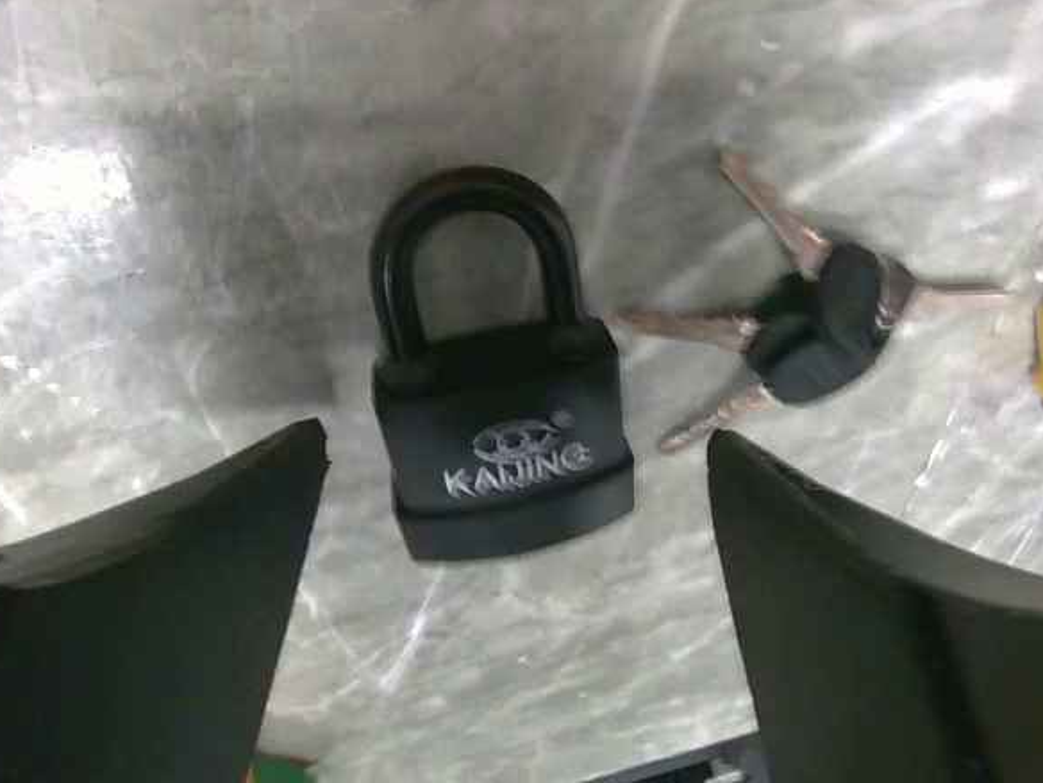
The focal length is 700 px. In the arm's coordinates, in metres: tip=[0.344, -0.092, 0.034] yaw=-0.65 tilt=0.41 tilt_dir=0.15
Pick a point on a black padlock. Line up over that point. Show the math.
Black padlock: pixel (500, 420)
Going straight down, the gripper lands at: (516, 441)
Offset right in the image ≈ -0.004 m
Offset up in the image ≈ 0.007 m
Image right, in the arm's axes = (cos(yaw), sin(yaw)) = (cos(-0.65), sin(-0.65)) = (0.796, -0.605)
Image up, in the arm's axes = (-sin(yaw), cos(yaw)) = (0.605, 0.796)
Move = offset right × image right + offset up × image up = -0.004 × (0.796, -0.605) + 0.007 × (0.605, 0.796) = (0.001, 0.008) m
New position = tip + move = (0.344, -0.092) + (0.001, 0.008) = (0.345, -0.084) m
Distance to move = √(0.001² + 0.008²) = 0.008 m
Lined up before moving (within 0.02 m)? 0.008 < 0.02, so yes
